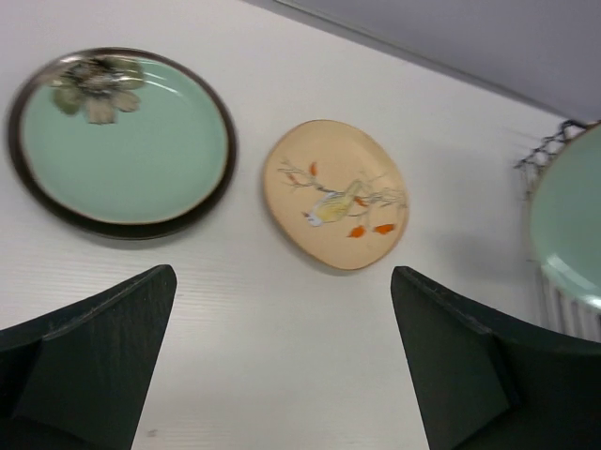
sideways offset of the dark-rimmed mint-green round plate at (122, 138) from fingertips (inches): left: 7.2
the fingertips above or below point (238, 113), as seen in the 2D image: below
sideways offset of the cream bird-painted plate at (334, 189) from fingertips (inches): right: 2.1
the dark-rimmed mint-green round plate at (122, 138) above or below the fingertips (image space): above
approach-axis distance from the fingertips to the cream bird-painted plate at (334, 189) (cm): 26.6
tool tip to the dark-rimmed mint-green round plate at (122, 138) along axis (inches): 9.6
